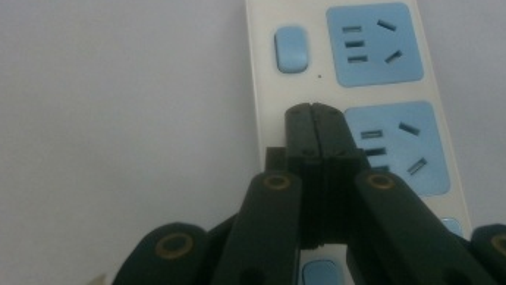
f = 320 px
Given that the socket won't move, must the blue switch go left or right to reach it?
right
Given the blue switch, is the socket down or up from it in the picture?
down
